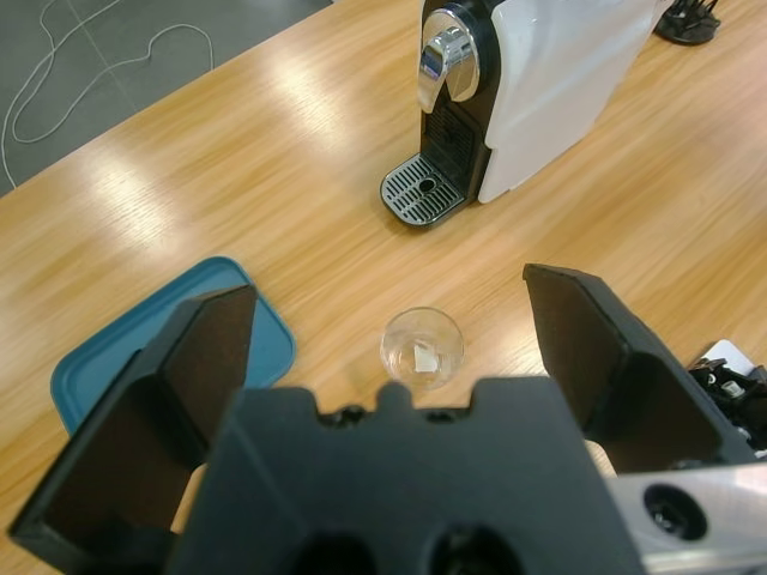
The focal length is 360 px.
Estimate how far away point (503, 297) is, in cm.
39.5
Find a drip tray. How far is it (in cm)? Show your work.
Position in the image: (416, 192)
Edges: (397, 216), (440, 174)
Apparent size = √((440 - 397)² + (216 - 174)²) = 60 px
True size ≈ 7.3 cm
Depth = focal length · true size / apparent size = 360 · 7.3 / 60 = 43.8 cm
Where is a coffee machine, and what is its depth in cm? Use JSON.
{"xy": [518, 74], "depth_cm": 25.7}
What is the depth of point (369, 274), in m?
0.41
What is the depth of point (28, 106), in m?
1.54
